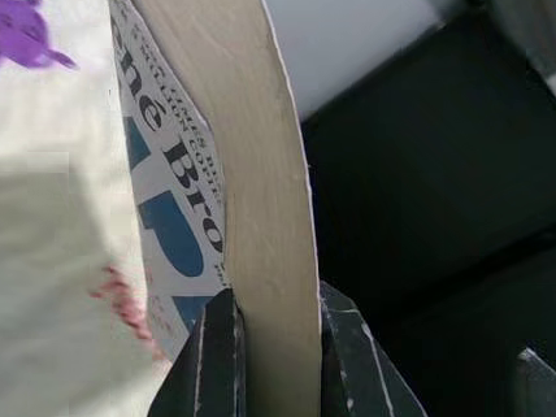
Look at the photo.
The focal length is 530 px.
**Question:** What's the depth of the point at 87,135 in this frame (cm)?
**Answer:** Somewhere near 36.9 centimetres.

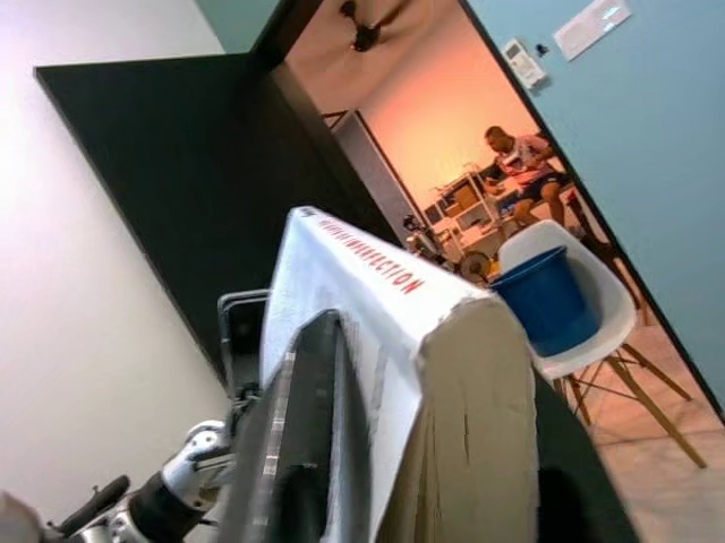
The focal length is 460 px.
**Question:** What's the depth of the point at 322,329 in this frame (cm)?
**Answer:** Somewhere near 9.1 centimetres.

